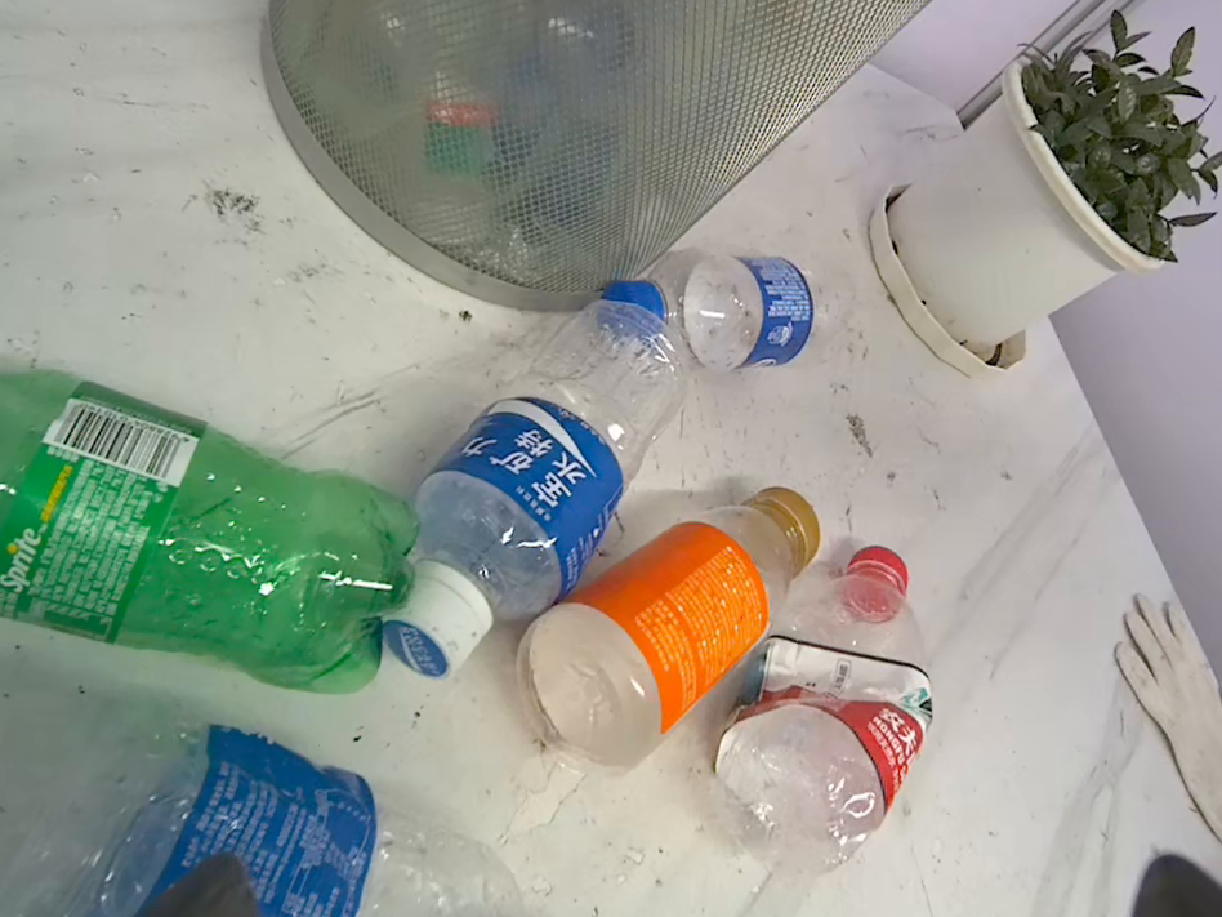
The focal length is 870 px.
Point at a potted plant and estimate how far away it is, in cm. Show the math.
Pixel: (1048, 212)
Edges: (1010, 72), (1112, 275)
Apparent size = √((1112 - 1010)² + (275 - 72)²) = 227 px
True size ≈ 14.3 cm
Depth = focal length × true size / apparent size = 870 × 14.3 / 227 = 54.8 cm
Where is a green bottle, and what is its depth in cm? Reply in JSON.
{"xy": [68, 502], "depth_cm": 21.5}
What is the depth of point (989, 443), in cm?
63.9
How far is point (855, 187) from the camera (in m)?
0.69
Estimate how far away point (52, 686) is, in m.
0.24
